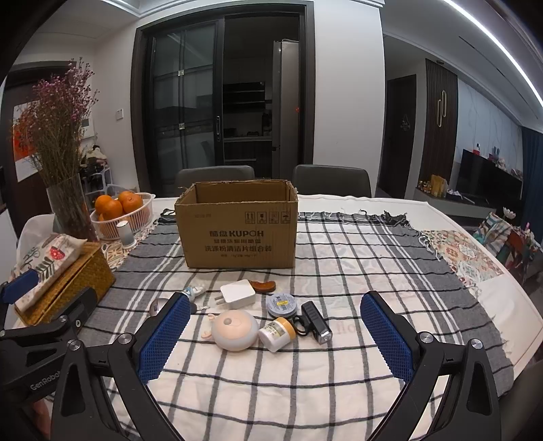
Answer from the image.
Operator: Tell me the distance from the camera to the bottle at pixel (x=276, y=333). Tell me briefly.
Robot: I'd say 256 millimeters.
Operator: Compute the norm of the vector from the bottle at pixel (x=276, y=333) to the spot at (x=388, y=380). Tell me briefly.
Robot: Looks like 179 millimeters.
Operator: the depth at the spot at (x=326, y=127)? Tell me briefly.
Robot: Estimated at 1408 millimeters.
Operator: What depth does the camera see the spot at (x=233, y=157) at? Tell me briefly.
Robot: 3365 millimeters or so.
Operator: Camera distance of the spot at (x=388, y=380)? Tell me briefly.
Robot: Its depth is about 206 millimeters.
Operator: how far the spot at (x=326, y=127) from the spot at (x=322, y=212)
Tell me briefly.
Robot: Close to 1058 millimeters.
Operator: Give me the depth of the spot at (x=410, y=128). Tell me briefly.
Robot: The depth is 2346 millimeters.
